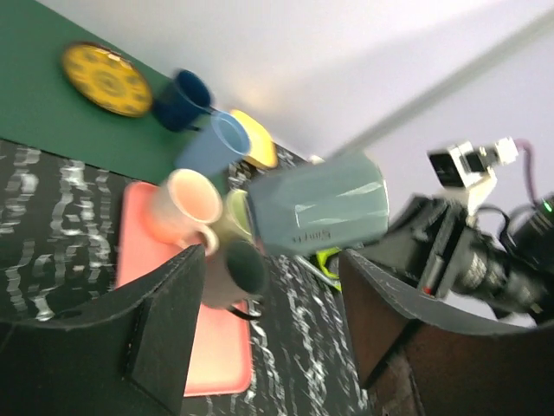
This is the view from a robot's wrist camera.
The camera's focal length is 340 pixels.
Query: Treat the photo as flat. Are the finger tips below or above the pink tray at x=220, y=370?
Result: Above
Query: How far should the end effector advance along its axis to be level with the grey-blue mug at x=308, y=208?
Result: Approximately 9.1cm
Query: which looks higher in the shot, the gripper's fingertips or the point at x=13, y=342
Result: The gripper's fingertips
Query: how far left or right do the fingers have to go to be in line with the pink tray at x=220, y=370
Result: Left: 8.2cm
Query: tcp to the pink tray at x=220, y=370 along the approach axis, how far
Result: Approximately 5.7cm
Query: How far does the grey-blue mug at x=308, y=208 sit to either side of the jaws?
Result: Right: 2.5cm
